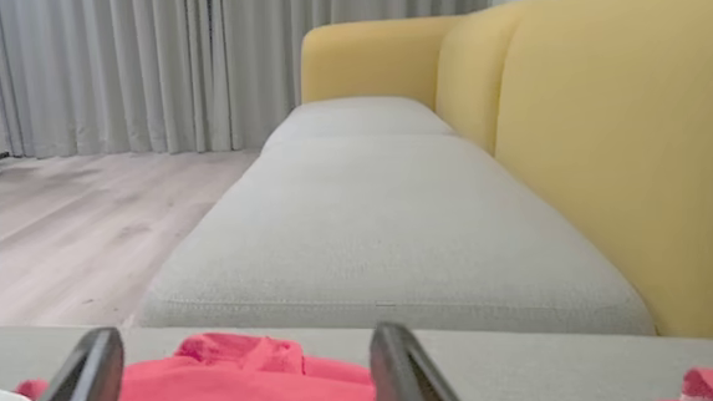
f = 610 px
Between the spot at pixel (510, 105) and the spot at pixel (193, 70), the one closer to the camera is the spot at pixel (510, 105).
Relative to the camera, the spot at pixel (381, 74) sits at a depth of 2.86 m.
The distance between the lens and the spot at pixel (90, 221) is 2.24 m.
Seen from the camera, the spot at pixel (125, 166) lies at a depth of 3.37 m.
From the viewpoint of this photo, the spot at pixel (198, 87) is 3.78 m away.
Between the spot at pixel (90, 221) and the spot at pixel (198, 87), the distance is 1.72 m.
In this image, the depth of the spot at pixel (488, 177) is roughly 1.15 m.
